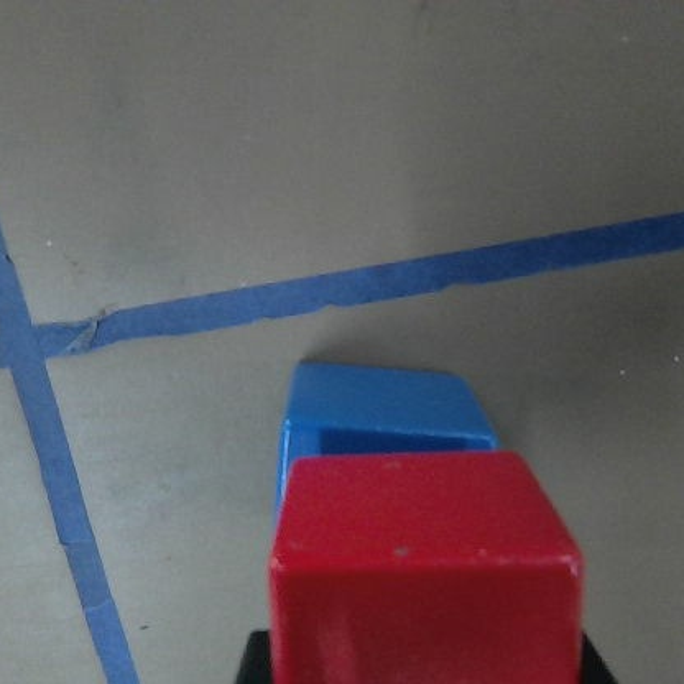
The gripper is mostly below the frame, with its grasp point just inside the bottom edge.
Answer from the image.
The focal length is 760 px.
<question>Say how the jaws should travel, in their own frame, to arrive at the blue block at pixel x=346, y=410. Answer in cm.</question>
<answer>1.5 to the left, then 5.2 up, then 2.5 forward</answer>
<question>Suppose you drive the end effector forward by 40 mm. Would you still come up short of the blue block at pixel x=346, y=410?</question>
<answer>No</answer>
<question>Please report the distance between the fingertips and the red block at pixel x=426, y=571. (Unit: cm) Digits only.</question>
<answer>4.8</answer>
